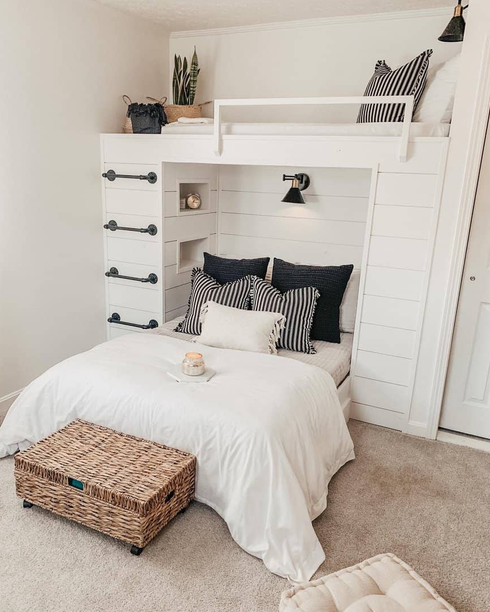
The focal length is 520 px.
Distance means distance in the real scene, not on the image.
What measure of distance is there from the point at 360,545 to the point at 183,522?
73 centimetres

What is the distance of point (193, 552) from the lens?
2.02 meters

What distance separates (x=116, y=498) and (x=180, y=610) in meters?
0.44

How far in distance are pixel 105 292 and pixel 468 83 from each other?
2.56m

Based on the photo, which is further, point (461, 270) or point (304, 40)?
point (304, 40)

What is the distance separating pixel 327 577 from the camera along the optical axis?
1.70 m

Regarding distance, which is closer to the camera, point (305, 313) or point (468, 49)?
point (468, 49)

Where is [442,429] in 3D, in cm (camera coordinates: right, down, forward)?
(117, 73, 309)

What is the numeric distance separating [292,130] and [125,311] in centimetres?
166

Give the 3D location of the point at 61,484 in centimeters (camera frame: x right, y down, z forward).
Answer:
(-72, 70, 205)

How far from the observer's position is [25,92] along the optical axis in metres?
2.85

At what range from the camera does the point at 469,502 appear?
242 centimetres

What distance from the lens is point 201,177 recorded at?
3714 millimetres

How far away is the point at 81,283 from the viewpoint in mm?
3449

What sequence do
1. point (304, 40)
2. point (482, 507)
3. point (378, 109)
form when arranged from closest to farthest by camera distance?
point (482, 507) < point (378, 109) < point (304, 40)

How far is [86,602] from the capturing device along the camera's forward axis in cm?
177

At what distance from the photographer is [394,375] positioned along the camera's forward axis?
3005mm

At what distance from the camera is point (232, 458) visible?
208cm

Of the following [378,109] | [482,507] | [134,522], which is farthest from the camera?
[378,109]

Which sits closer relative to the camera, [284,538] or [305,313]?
[284,538]

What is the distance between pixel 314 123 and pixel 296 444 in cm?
207

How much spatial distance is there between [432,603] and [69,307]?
104 inches

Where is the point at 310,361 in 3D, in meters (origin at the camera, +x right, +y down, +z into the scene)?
(0.36, 0.31, 2.88)
